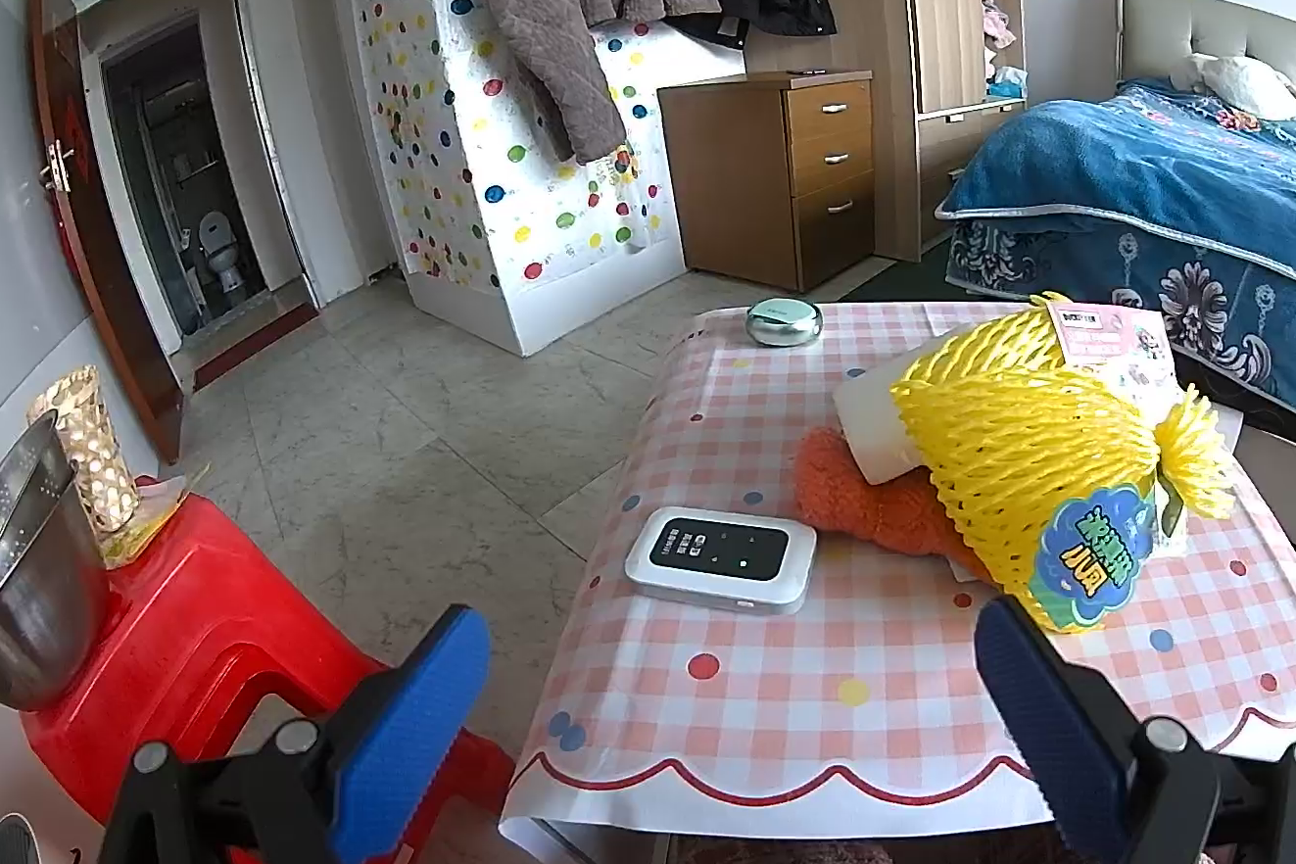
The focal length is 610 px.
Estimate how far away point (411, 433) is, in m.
1.312
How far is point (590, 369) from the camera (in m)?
1.430
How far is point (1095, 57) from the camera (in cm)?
177.0
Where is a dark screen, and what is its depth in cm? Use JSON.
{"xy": [722, 556], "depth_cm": 30.9}
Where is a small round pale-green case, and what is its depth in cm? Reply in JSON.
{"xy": [783, 320], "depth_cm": 51.2}
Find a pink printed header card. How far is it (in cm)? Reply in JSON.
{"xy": [1109, 342], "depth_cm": 27.6}
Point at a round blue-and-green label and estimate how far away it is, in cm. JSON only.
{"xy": [1092, 557], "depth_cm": 22.1}
